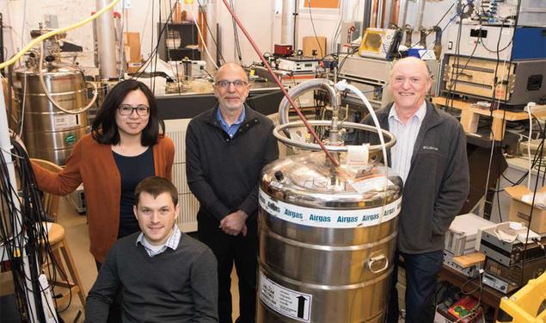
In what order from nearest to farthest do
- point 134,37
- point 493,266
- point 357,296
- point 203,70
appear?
1. point 357,296
2. point 493,266
3. point 203,70
4. point 134,37

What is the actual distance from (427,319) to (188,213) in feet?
5.63

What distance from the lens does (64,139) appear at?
3.54 meters

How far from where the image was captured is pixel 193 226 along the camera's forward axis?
322 cm

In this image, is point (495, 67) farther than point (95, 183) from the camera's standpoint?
Yes

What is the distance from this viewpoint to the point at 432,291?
6.19 ft

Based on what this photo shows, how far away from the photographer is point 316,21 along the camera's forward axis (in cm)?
566

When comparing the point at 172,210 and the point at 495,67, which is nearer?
the point at 172,210

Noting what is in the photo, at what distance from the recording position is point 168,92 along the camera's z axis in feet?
9.71

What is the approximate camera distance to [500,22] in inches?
103

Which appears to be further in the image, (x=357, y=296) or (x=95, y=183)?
(x=95, y=183)

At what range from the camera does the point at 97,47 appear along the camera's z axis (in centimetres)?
361

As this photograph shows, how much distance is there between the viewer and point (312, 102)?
3586 mm

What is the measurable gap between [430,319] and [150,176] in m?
1.24

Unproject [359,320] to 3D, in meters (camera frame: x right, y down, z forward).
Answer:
(0.26, 0.48, 1.46)

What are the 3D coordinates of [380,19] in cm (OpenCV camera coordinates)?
(86, -113, 388)

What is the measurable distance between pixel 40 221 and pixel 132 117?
1.50 ft

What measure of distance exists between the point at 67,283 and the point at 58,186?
0.74 m

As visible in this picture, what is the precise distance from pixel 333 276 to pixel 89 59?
5471mm

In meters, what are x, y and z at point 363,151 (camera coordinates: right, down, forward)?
(0.24, -0.03, 1.30)

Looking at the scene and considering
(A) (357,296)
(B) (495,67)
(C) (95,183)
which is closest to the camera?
(A) (357,296)

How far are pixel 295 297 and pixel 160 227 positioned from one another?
18.3 inches

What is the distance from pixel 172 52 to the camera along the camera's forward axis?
580cm
